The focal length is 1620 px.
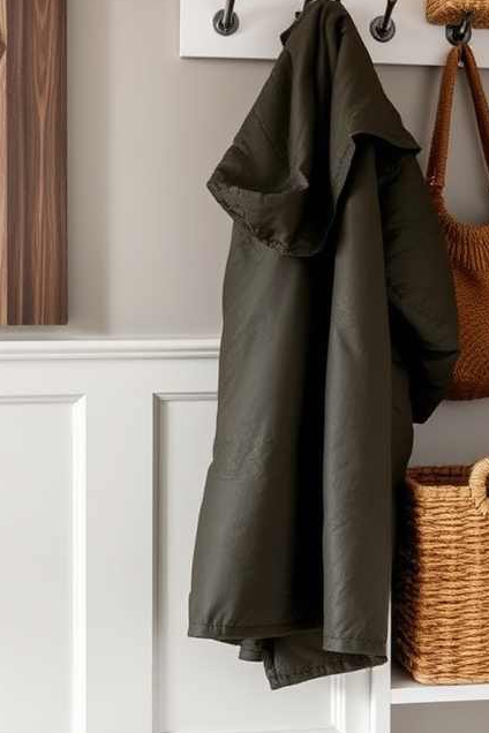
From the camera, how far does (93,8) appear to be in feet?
8.42

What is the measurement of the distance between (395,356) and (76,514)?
0.55m

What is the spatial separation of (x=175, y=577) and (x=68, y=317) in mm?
443

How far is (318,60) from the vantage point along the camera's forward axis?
2387 millimetres

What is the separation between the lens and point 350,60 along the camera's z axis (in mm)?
2348

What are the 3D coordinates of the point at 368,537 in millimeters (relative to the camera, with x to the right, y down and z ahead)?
(174, 241, 2264)

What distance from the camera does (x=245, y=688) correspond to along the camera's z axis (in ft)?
8.44

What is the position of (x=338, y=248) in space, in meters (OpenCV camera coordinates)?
(0.13, -0.17, 2.31)

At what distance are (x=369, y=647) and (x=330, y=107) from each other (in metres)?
0.78

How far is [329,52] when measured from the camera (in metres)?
2.40

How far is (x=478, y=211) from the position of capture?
8.79ft

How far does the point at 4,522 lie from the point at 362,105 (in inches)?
32.9

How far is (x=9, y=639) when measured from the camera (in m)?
2.50

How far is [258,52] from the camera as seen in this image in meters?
2.59

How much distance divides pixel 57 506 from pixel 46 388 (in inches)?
7.3

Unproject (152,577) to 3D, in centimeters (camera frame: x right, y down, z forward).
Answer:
(-14, 33, 254)

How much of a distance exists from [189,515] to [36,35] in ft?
2.55

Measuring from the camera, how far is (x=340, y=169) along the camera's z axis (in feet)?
7.57
